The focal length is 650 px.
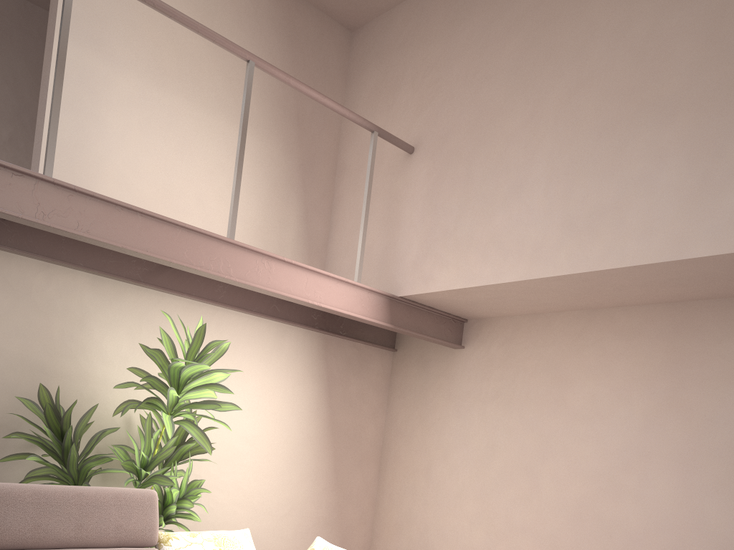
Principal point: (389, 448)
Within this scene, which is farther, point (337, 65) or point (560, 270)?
point (337, 65)

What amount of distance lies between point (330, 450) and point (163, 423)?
143 cm

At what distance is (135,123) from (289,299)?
1388 mm

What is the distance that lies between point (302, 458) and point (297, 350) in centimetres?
76

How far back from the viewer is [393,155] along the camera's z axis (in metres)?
4.31

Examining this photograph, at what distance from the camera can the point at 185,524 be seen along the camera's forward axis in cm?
406

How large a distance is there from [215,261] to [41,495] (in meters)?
1.42

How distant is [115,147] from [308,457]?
225 centimetres

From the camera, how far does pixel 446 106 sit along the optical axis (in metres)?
3.99

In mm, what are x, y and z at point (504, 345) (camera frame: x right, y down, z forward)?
(774, -692, 4366)

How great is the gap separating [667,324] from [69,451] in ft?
10.3

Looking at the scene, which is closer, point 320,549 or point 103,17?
point 320,549

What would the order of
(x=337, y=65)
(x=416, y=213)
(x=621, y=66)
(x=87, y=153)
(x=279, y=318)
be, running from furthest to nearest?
(x=337, y=65), (x=279, y=318), (x=416, y=213), (x=87, y=153), (x=621, y=66)

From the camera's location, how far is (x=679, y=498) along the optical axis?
3444mm

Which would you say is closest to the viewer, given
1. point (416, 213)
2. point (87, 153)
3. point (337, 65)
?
point (87, 153)

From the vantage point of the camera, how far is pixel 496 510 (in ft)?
14.1

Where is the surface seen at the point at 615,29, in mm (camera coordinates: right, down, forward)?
(1111, -2056, 3188)

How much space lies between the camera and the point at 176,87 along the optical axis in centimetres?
390

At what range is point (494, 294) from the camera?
12.6 ft

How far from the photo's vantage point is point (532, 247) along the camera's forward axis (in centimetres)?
343

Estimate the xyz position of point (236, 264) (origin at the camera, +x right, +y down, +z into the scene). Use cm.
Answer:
(-80, -96, 338)

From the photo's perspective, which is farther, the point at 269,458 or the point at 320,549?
the point at 269,458

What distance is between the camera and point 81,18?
3.52 meters
